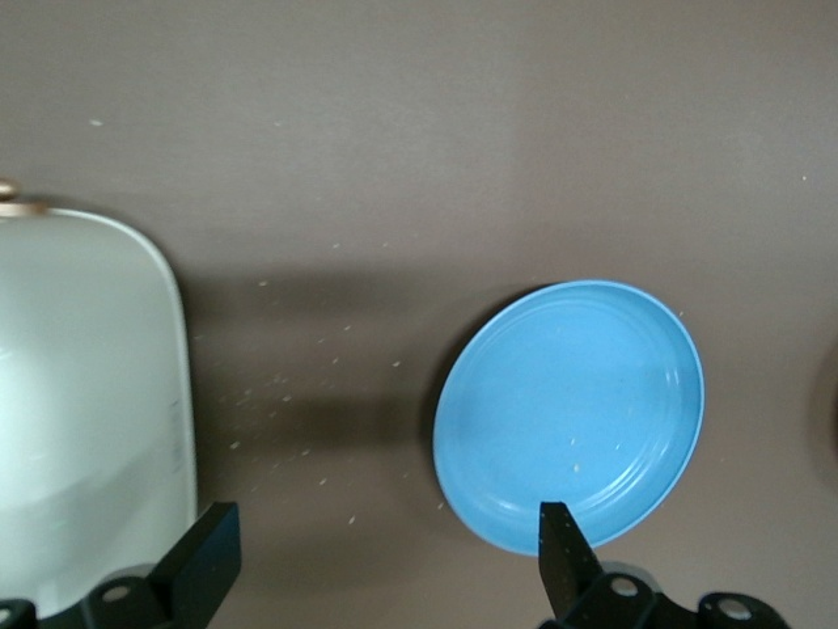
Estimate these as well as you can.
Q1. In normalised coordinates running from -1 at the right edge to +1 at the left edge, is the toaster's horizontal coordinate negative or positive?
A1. Positive.

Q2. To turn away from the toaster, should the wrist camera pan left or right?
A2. Right.

